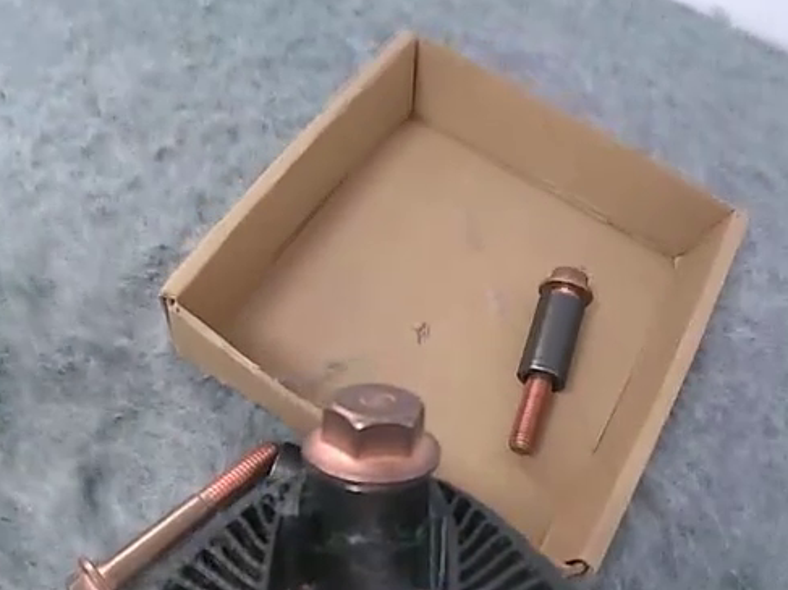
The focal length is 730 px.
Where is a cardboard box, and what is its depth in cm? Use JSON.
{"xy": [387, 254], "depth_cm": 29.0}
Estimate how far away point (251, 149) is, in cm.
30.7
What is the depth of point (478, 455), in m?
0.260
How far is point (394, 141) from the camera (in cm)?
31.4
